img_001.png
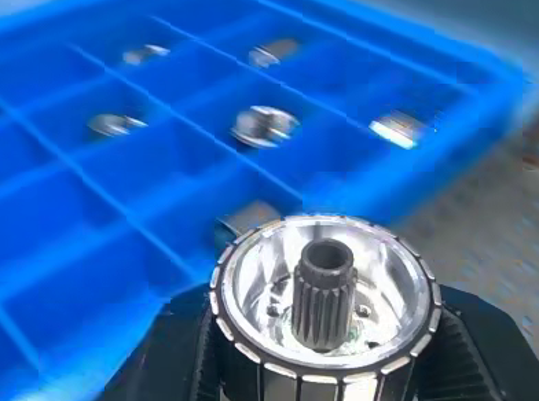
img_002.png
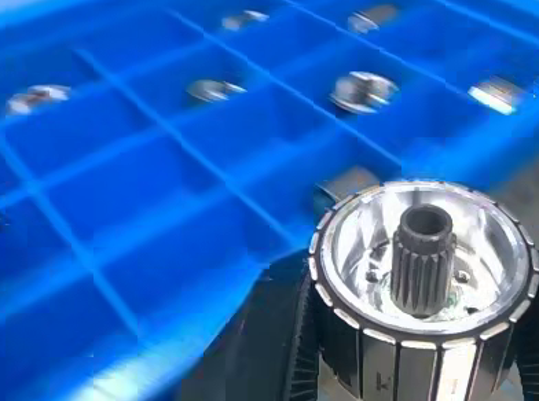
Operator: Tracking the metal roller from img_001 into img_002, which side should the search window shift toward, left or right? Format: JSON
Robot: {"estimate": "right"}
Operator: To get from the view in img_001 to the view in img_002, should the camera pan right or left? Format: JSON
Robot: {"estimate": "left"}
